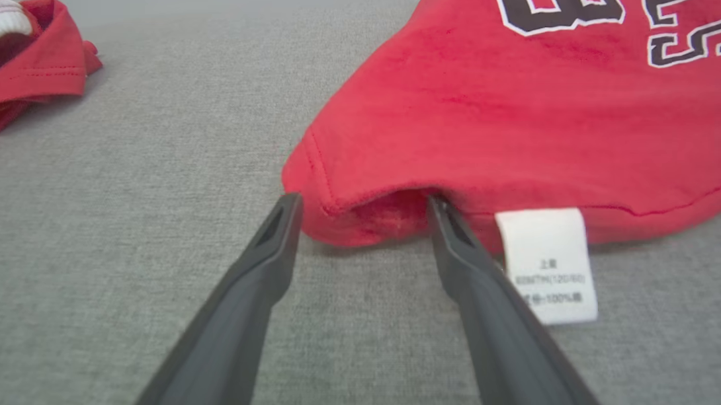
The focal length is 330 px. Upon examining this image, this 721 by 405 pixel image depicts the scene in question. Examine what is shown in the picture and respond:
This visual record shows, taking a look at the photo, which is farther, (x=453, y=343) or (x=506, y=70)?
(x=506, y=70)

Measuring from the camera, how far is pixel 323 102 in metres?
0.180

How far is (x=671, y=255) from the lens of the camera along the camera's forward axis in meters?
0.111

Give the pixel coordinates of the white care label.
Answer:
(550, 263)

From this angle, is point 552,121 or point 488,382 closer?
point 488,382

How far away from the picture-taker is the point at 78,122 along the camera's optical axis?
0.193 m

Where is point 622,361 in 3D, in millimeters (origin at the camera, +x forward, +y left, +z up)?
(95, -79, -49)

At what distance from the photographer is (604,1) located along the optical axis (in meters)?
0.180

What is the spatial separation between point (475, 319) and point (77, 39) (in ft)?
0.939

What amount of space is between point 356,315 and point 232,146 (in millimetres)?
106

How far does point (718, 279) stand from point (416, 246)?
0.106 meters

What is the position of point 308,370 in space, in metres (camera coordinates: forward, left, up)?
(0.103, 0.016, -0.052)

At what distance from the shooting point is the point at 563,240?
9.4 centimetres

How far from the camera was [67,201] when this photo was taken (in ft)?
0.499

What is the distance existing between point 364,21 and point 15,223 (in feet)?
0.826

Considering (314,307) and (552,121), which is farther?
(552,121)

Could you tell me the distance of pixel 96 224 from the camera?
14.2 cm

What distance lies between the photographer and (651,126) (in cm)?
14.1
